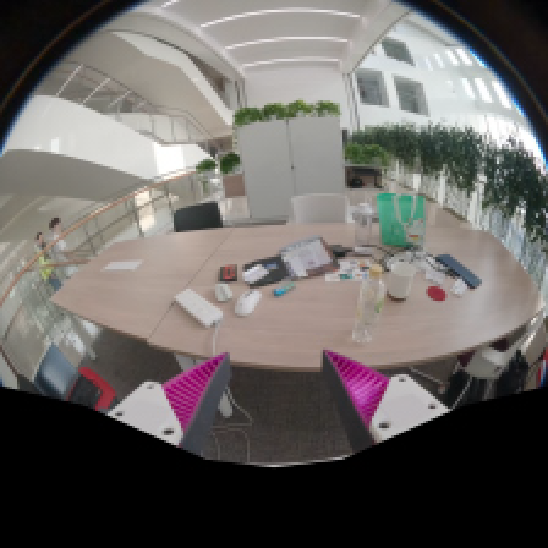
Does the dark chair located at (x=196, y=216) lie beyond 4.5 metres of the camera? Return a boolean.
false
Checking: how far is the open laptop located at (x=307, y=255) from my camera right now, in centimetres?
92.3
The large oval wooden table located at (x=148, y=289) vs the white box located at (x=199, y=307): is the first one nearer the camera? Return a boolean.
false
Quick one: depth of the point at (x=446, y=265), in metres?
0.746
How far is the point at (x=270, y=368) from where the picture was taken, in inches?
20.6
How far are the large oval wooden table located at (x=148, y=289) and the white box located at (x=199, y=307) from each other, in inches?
15.4
